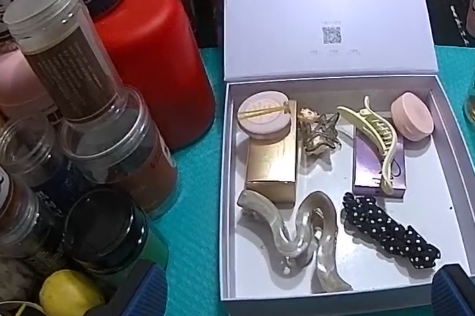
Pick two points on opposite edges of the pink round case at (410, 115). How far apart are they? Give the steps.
True size ≈ 5.0 cm
Edges: (399, 96), (424, 139)
Apparent size = √((424 - 399)² + (139 - 96)²) = 50 px
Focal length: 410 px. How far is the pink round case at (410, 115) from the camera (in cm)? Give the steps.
Distance from the camera = focal length · true size / apparent size = 410 · 5.0 / 50 = 41.0 cm
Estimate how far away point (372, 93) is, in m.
0.428
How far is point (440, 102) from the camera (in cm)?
40.4
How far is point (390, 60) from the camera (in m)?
0.410
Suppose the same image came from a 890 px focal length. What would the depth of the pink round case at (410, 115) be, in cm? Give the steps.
Distance from the camera = focal length · true size / apparent size = 890 · 5.0 / 50 = 89.0 cm
